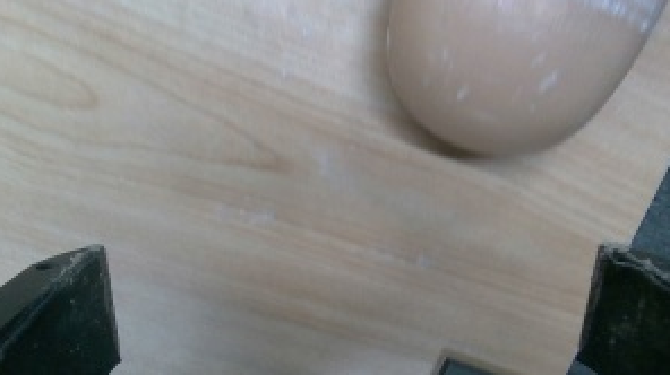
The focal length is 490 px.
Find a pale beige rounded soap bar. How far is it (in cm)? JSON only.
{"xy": [517, 48], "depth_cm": 10.0}
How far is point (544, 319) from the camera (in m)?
0.144
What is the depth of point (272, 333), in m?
0.141
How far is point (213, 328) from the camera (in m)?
0.140
